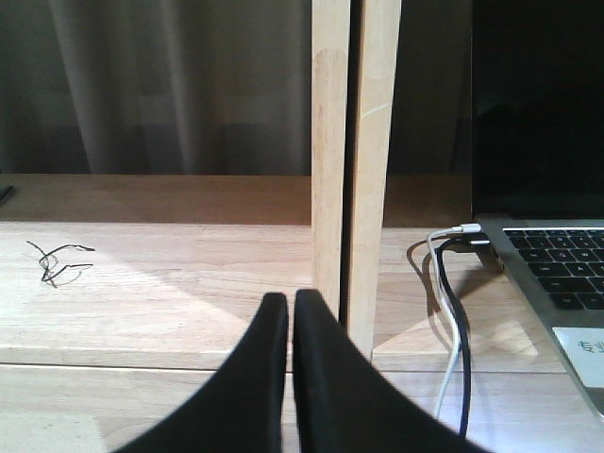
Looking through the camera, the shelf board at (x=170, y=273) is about 40.7 cm away.
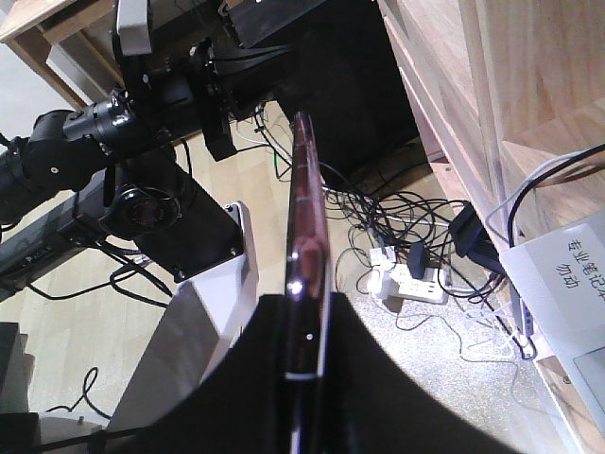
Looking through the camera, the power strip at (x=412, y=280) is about 126.7 cm away.
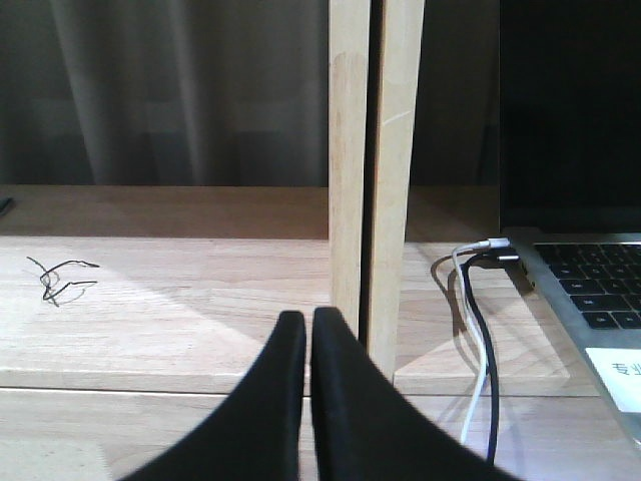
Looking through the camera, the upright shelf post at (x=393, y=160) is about 25.5 cm away.
